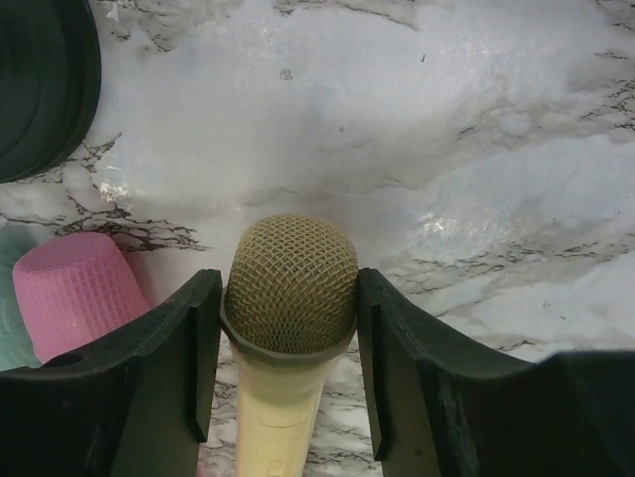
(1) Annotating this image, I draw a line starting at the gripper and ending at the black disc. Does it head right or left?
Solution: Left.
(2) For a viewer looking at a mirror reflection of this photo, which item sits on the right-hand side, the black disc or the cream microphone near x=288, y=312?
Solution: The black disc.
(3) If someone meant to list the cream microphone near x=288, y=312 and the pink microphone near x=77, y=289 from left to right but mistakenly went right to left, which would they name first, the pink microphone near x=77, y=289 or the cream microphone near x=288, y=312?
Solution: The cream microphone.
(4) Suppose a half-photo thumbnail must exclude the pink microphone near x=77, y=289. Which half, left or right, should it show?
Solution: Right.
